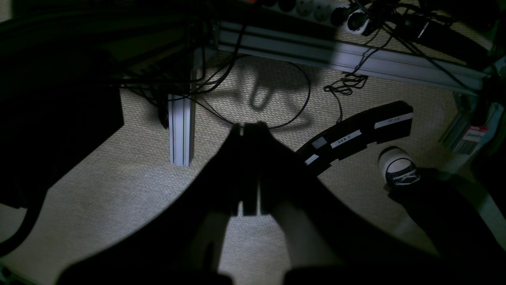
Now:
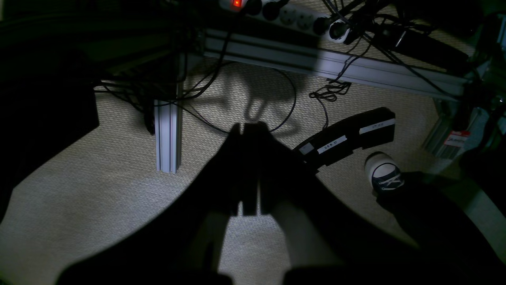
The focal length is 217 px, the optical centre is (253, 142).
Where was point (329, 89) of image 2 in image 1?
[345, 82]
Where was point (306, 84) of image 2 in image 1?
[321, 77]
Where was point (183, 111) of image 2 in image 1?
[196, 104]
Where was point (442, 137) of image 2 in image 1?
[461, 132]
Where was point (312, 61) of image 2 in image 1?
[329, 54]
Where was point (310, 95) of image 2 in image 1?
[325, 88]
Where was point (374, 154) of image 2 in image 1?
[389, 149]
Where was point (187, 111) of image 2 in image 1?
[200, 105]
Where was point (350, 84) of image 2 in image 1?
[367, 77]
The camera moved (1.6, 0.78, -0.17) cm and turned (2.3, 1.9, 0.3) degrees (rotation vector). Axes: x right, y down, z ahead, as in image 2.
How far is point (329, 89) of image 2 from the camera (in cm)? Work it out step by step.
Same point in image 1: (345, 82)
Lens distortion: small
With the camera's turn undone = (345, 82) rotated by (-2.3, -1.9, -0.3) degrees = (335, 92)
Disparity in x = 335 - 329 = 6 px, too small to triangulate
Depth ≈ 60.1 cm
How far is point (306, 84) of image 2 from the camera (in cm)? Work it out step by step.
Same point in image 1: (321, 77)
Lens distortion: small
With the camera's turn undone = (321, 77) rotated by (-2.3, -1.9, -0.3) degrees = (312, 87)
Disparity in x = 312 - 306 = 6 px, too small to triangulate
Depth ≈ 59.7 cm
